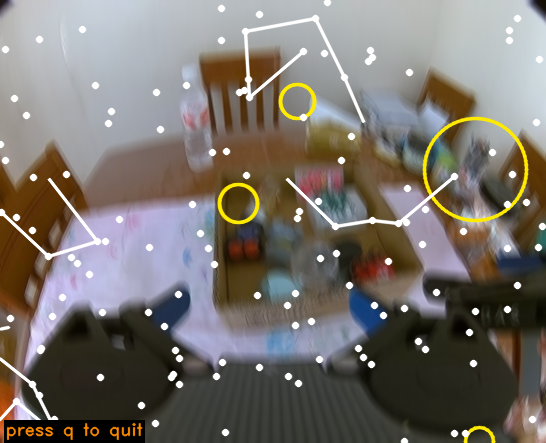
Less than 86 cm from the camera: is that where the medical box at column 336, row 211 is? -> yes
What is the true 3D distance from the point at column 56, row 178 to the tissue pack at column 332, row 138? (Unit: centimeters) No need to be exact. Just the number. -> 68
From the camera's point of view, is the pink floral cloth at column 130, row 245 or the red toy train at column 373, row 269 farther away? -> pink floral cloth
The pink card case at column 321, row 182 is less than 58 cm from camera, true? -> yes
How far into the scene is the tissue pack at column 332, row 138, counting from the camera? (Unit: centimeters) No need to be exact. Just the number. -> 54
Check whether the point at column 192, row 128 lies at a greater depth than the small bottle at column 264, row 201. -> yes
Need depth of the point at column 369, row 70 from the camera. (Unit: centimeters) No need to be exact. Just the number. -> 112
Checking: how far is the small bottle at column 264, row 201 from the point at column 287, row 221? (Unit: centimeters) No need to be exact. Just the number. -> 6
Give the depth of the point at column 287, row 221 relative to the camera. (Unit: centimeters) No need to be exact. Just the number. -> 41
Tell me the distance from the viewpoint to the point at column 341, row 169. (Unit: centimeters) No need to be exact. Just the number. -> 43
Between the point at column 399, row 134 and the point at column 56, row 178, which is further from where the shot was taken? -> point at column 399, row 134
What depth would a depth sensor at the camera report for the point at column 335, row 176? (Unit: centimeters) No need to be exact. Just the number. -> 43
